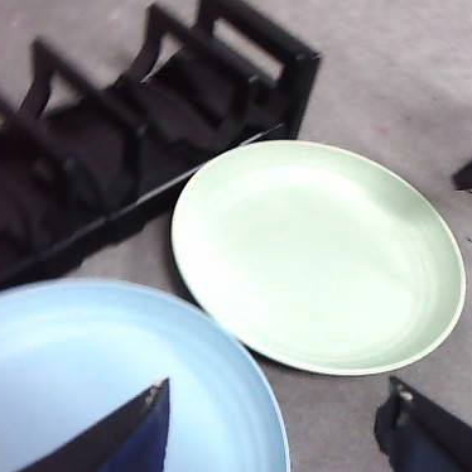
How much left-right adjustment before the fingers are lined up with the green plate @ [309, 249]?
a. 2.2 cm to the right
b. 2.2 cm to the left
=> a
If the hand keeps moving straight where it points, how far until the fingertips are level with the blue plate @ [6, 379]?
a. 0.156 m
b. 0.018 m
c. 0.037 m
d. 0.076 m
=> a
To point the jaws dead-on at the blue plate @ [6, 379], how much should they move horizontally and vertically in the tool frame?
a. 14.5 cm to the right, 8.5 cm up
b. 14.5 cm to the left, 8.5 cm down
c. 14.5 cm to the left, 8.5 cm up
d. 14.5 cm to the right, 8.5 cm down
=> b
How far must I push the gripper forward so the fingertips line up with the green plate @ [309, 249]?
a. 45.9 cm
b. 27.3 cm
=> b
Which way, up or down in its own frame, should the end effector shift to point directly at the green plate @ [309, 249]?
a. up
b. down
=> b
